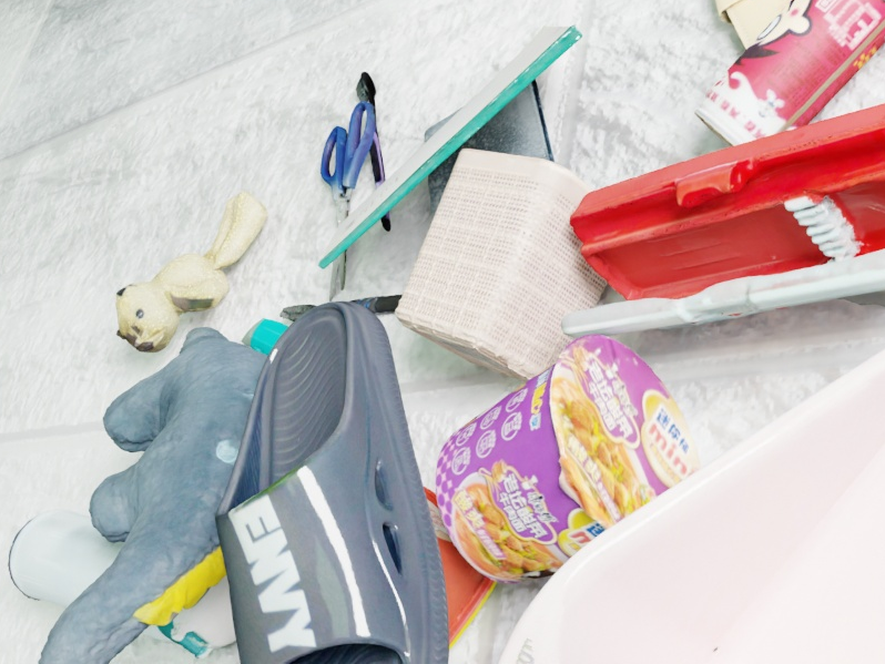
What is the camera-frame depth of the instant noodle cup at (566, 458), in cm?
50.3
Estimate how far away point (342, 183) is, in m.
0.782
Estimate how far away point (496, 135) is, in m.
0.711
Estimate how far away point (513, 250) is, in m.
0.554
